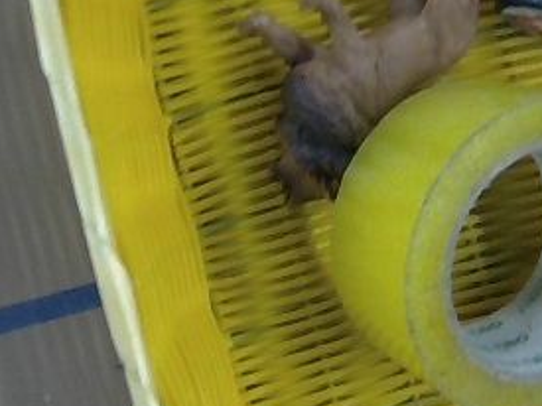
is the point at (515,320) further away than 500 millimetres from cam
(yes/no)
No.
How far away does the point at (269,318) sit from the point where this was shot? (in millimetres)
Maybe 365 millimetres.
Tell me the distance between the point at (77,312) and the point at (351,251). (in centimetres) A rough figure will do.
It's about 11 centimetres.
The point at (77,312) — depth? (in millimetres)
Somewhere near 356 millimetres.
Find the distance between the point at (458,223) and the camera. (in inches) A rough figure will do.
I'd say 12 inches.
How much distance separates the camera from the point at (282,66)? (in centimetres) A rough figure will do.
It's 36 centimetres away.
